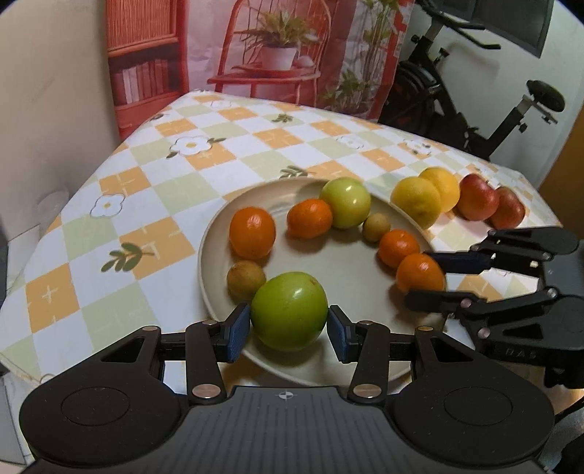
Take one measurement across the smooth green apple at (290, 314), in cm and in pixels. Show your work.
Actual size ~ 4.4 cm
Opposite edges: (280, 274), (299, 350)
Size in pixels = sqrt((299 - 280)**2 + (350 - 274)**2) = 78 px
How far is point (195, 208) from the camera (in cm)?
24.9
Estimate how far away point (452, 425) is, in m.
0.041
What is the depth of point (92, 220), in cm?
22.0
